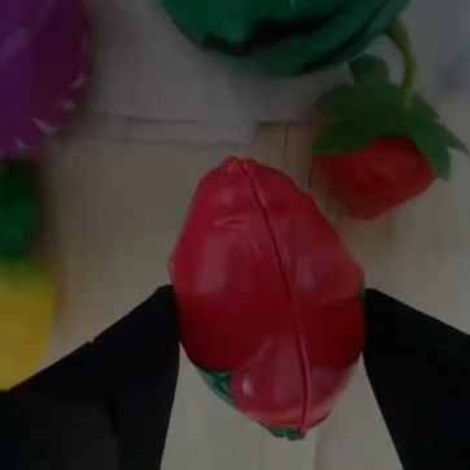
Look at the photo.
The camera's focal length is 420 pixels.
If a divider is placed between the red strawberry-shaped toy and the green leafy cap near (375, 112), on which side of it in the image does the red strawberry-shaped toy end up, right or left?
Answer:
left
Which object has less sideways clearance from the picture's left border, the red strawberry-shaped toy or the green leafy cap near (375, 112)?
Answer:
the red strawberry-shaped toy
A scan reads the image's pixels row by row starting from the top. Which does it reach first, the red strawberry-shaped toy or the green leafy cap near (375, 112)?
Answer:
the green leafy cap
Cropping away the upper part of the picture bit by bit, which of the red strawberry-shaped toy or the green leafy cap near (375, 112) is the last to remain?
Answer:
the red strawberry-shaped toy
